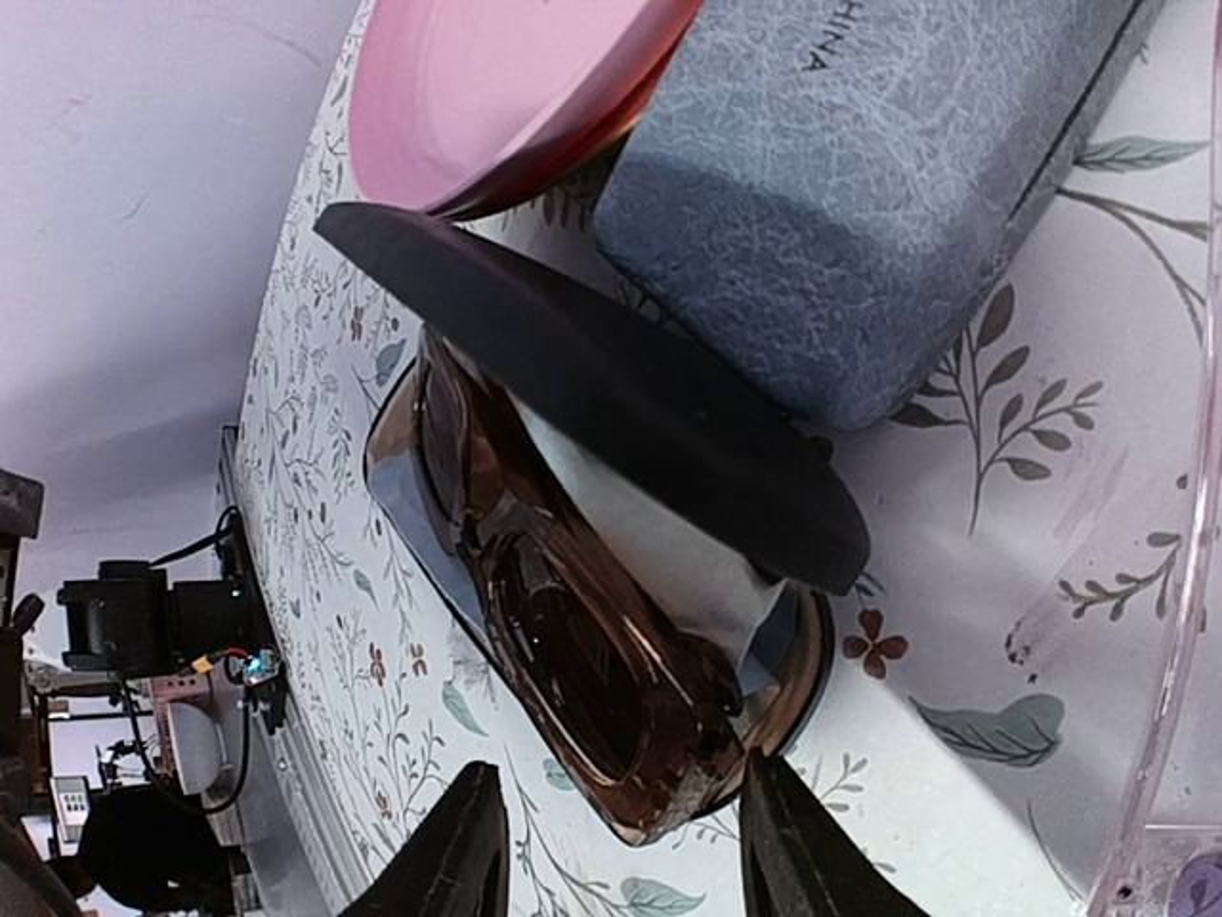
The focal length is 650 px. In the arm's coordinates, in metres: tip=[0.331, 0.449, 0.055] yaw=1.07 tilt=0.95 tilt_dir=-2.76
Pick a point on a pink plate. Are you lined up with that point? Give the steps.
Pink plate: pixel (468, 86)
Where the gripper would land, going straight down: (650, 777)
Gap right in the image ~ -0.095 m
Gap up in the image ~ 0.190 m
Image right, in the arm's axes = (cos(yaw), sin(yaw)) = (cos(1.07), sin(1.07)) = (0.480, 0.877)
Image up, in the arm's axes = (-sin(yaw), cos(yaw)) = (-0.877, 0.480)
Move = gap right * image right + gap up * image up = -0.095 * (0.480, 0.877) + 0.190 * (-0.877, 0.480) = (-0.212, 0.008) m
Goal = tip + move = (0.331, 0.449) + (-0.212, 0.008) = (0.119, 0.457) m
Distance to move = sqrt((-0.212)**2 + 0.008**2) = 0.212 m
Lined up (within 0.02 m)? 0.212 >= 0.02, so no
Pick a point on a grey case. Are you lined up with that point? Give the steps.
Grey case: pixel (837, 167)
Where the gripper would land, going straight down: (650, 777)
Gap right in the image ~ 0.037 m
Gap up in the image ~ 0.090 m
Image right, in the arm's axes = (cos(yaw), sin(yaw)) = (cos(1.07), sin(1.07)) = (0.480, 0.877)
Image up, in the arm's axes = (-sin(yaw), cos(yaw)) = (-0.877, 0.480)
Move = gap right * image right + gap up * image up = 0.037 * (0.480, 0.877) + 0.090 * (-0.877, 0.480) = (-0.061, 0.076) m
Goal = tip + move = (0.331, 0.449) + (-0.061, 0.076) = (0.270, 0.525) m
Distance to move = sqrt((-0.061)**2 + 0.076**2) = 0.097 m
Lined up (within 0.02 m)? 0.097 >= 0.02, so no
